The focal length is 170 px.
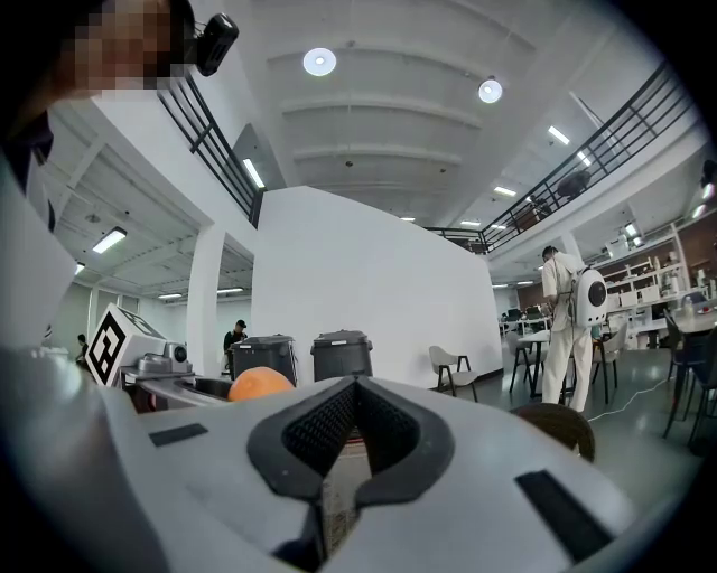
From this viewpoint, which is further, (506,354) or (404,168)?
(404,168)

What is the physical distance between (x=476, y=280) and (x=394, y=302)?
60.27 inches

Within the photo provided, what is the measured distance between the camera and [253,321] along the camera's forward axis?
2.125m

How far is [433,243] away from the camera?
99.58 inches

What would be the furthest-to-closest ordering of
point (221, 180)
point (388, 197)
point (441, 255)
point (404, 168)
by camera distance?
1. point (388, 197)
2. point (404, 168)
3. point (441, 255)
4. point (221, 180)

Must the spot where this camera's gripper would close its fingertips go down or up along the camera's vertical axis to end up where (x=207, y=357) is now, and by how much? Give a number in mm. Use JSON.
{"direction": "down", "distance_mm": 567}

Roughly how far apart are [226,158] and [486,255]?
20.327ft

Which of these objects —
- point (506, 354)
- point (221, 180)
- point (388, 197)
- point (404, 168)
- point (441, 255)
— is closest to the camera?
point (221, 180)

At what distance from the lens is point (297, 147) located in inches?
141.07

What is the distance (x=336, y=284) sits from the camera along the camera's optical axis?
7.478 ft

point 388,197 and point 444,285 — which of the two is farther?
point 388,197

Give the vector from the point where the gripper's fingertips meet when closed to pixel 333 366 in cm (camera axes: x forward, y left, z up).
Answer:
(133.1, 21.7, -61.3)

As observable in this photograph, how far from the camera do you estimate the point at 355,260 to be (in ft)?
7.748

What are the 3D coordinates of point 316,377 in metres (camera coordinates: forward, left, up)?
(1.429, 0.381, -0.781)

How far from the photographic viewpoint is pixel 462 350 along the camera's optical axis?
7.369 ft

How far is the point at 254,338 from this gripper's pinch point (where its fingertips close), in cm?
187.7

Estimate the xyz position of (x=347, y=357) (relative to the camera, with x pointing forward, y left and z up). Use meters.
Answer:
(1.450, 0.093, -0.582)

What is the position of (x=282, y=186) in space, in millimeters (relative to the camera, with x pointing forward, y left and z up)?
(3763, 1956, 2756)

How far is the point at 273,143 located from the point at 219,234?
2809mm

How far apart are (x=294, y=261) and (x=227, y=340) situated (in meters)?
2.119

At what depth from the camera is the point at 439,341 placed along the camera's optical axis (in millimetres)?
2247

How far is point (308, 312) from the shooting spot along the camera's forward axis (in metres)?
2.189

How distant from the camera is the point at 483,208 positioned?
568.9cm

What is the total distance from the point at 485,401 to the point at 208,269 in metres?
3.425

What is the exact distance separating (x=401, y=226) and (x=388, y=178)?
3714 millimetres

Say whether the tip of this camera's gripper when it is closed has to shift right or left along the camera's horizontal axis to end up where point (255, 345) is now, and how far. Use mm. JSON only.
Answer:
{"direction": "left", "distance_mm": 912}
